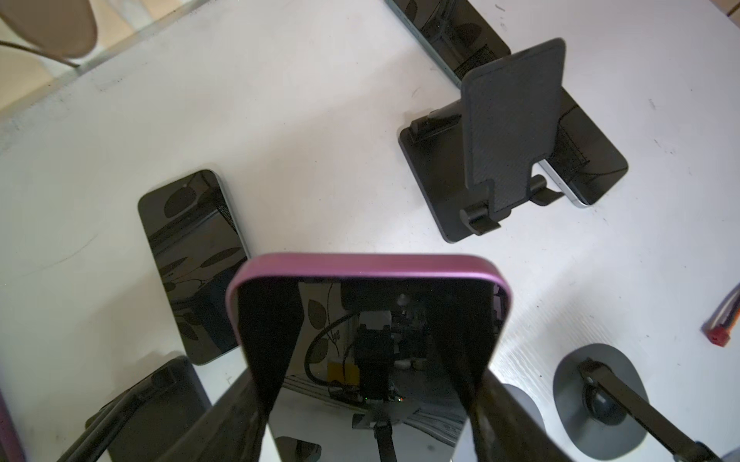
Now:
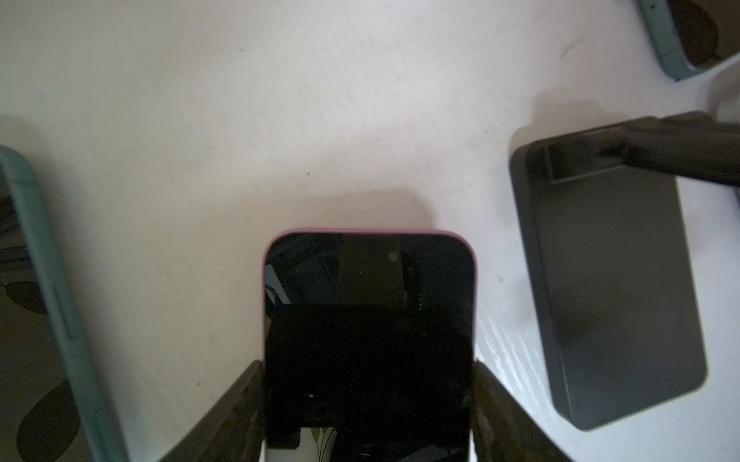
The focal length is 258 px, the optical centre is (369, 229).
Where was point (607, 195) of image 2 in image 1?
[442, 142]
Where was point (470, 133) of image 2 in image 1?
[379, 132]
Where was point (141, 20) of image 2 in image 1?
[252, 121]
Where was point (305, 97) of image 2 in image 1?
[313, 133]
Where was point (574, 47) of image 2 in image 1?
[417, 91]
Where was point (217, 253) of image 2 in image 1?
[288, 195]
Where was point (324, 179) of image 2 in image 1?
[324, 160]
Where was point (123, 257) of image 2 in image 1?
[255, 202]
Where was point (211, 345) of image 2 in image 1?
[290, 230]
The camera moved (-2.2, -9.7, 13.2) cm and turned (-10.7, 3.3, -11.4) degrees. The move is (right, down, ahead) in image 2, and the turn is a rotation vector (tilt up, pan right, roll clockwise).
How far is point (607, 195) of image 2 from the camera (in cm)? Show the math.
In image 1: (442, 142)
Lens distortion: small
Corrected for the turn = (442, 142) rotated by (10.7, -3.3, 11.4) degrees = (453, 103)
Shift in x = 453 - 607 = -154 px
Pixels from centre = 453 - 369 = 84 px
Depth = (focal length * move right - pixels from centre * move ahead) / shift = (258 * (-2.2) - 84 * 13.2) / (-154) = (-567.6 - 1108.8) / (-154) = -1676.4 / (-154) = 10.9 cm
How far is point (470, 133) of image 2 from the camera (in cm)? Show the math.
In image 1: (379, 132)
Lens distortion: small
Corrected for the turn = (379, 132) rotated by (10.7, -3.3, 11.4) degrees = (390, 76)
Shift in x = 390 - 470 = -80 px
Pixels from centre = 390 - 369 = 21 px
Depth = (focal length * move right - pixels from centre * move ahead) / shift = (258 * (-2.2) - 21 * 13.2) / (-80) = (-567.6 - 277.2) / (-80) = -844.8 / (-80) = 10.6 cm
